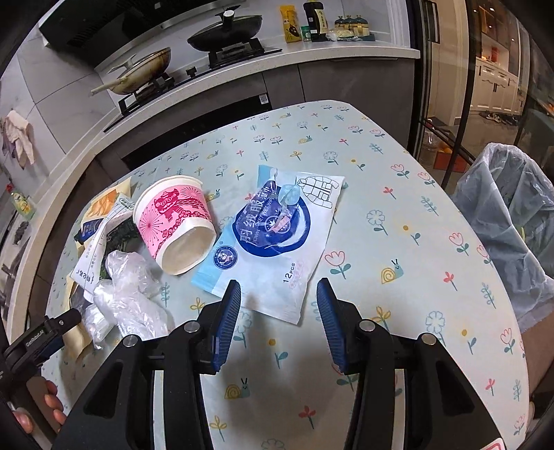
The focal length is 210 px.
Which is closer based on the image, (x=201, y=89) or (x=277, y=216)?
(x=277, y=216)

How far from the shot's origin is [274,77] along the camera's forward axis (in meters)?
0.563

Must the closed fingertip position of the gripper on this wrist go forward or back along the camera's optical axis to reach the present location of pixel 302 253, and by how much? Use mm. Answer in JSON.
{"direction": "forward", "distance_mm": 28}

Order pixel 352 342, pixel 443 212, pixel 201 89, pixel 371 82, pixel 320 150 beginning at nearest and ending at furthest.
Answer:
pixel 352 342 → pixel 443 212 → pixel 320 150 → pixel 201 89 → pixel 371 82

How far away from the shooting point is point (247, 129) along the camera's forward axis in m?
0.322

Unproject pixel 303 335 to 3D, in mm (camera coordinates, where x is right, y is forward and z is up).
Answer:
(17, 131, -69)

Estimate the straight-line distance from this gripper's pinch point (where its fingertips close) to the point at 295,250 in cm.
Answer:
3.8

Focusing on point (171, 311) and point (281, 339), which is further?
point (171, 311)

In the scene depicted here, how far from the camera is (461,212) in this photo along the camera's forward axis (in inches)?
8.14

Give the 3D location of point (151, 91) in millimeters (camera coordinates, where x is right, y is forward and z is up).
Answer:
(-564, 674, 626)

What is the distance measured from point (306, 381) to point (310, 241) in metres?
0.102

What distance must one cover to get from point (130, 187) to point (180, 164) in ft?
0.338

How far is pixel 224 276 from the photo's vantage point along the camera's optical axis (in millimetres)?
156

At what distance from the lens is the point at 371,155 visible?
218mm

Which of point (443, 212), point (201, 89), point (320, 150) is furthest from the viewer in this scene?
point (201, 89)

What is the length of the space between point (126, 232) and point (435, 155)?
4.516 feet

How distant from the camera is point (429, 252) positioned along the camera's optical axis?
0.139 m

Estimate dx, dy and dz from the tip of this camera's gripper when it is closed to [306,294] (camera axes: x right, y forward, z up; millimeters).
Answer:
(19, 19, -7)

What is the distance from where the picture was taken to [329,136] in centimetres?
25.8

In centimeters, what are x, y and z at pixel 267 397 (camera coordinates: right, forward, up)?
(-0.7, 11.0, -10.7)

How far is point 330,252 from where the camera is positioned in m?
0.163

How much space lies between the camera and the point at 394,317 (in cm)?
12.1

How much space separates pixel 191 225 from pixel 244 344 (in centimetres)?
9.9

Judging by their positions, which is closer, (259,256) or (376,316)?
(376,316)

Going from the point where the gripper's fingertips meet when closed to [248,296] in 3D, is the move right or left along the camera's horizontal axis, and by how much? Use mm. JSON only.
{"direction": "left", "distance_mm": 22}

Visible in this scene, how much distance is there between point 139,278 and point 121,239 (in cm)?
7.2

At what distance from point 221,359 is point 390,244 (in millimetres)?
143
